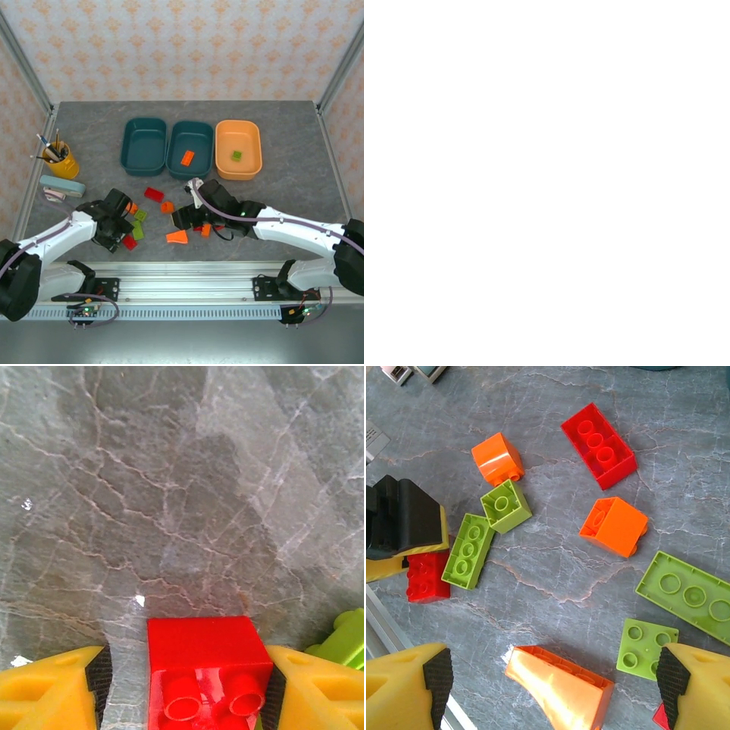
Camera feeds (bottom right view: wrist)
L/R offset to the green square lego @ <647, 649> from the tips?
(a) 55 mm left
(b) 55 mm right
(b)

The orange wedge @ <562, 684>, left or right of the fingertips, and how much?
5 mm right.

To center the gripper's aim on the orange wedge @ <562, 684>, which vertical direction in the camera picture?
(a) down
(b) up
(a)

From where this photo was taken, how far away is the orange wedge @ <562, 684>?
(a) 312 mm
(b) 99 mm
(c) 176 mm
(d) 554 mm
(c)

